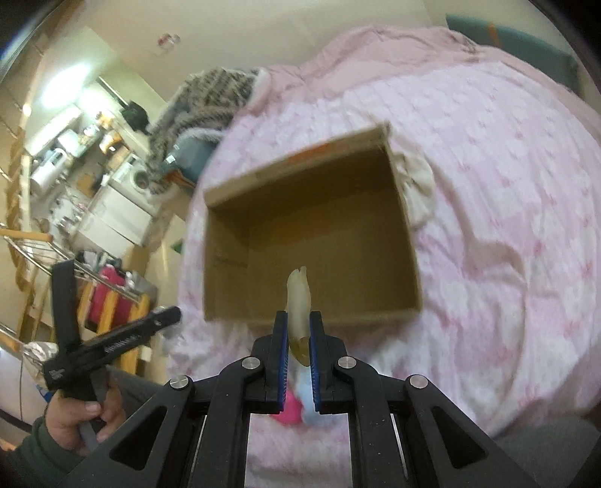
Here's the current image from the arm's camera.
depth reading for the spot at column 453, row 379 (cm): 18.9
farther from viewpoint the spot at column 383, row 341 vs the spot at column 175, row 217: spot at column 175, row 217
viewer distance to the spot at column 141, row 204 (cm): 236.9
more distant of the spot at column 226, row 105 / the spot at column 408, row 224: spot at column 226, row 105
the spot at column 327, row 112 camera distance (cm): 67.8
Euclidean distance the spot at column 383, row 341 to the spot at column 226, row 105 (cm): 94.3
